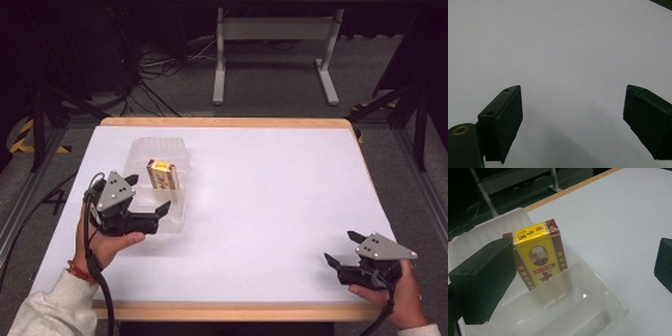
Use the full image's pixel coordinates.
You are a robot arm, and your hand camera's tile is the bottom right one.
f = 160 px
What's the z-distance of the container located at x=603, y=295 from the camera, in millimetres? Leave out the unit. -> 197
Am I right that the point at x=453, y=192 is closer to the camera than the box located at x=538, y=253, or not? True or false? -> false
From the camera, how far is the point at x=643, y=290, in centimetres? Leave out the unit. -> 23.6
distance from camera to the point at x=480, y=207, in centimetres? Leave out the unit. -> 185.7
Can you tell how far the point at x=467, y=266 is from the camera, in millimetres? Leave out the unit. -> 69
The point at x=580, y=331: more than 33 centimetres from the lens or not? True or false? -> false
